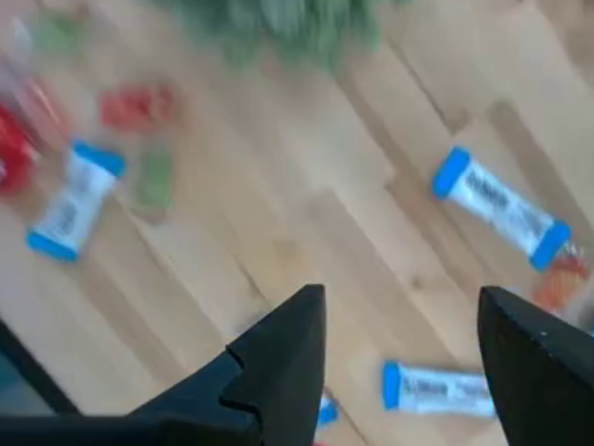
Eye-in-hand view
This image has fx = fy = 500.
The camera is separated from the blue-and-white bar at (502, 209) by 314 mm.
Between the surface at (383, 48) and the blue-and-white bar at (502, 209), the distance is 130 mm.
From the lens, the surface at (222, 79) is about 353 mm away.
